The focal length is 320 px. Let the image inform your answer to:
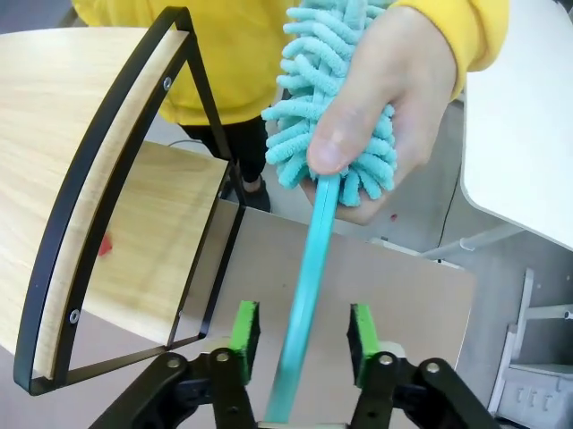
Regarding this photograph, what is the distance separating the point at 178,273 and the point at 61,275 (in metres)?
0.182

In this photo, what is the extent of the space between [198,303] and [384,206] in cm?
114.0

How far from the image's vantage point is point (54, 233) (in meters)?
0.108

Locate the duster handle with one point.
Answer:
(309,250)

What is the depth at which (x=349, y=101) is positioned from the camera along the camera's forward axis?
0.128 metres

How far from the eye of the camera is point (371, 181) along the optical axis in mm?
148

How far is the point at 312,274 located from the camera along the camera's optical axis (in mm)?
134

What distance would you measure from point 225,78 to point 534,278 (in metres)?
1.663

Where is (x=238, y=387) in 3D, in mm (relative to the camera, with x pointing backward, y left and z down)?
(-86, 14, 49)

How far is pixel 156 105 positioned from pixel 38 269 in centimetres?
10.1

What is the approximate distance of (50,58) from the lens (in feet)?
0.502

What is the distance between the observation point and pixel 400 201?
1.424 meters

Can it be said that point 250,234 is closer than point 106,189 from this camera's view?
No

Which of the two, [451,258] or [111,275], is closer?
[111,275]

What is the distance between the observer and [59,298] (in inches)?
4.63

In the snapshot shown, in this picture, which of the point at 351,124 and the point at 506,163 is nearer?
the point at 351,124

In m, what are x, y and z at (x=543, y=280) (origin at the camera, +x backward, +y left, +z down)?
(-1.281, -1.342, 0.306)

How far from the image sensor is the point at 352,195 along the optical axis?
0.487 feet
